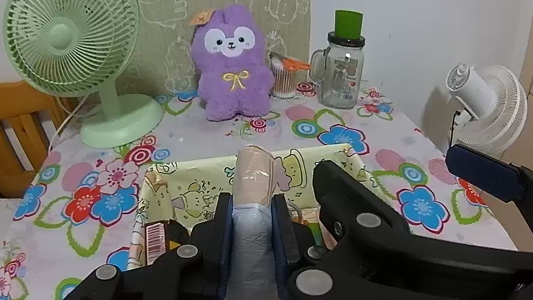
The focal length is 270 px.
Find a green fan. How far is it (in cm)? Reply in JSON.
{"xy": [72, 19], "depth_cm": 25.7}
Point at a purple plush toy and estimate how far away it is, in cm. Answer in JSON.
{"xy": [228, 48], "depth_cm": 44.5}
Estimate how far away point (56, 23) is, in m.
0.25
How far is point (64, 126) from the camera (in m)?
0.51
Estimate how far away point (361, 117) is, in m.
0.47
